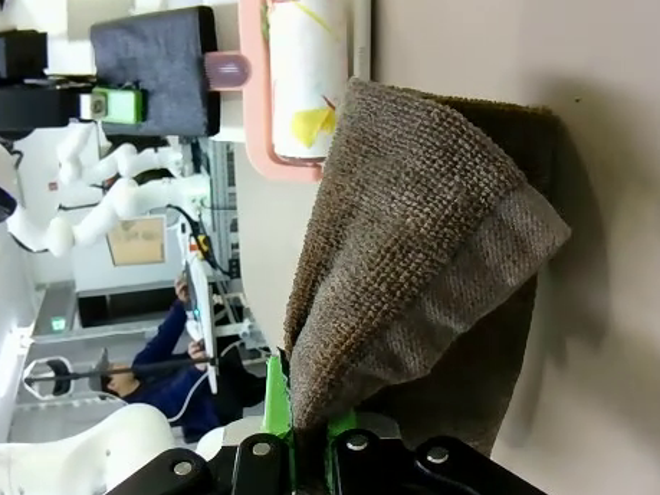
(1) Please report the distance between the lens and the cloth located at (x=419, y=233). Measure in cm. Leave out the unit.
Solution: 10.9
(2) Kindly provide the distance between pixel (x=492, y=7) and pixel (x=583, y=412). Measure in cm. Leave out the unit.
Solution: 16.1
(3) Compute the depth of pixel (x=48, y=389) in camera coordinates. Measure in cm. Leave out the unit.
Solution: 200.5
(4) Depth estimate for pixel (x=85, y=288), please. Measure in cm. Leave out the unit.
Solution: 525.2
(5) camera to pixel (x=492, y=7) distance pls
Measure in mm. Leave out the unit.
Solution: 193
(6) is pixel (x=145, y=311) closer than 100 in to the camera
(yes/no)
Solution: no
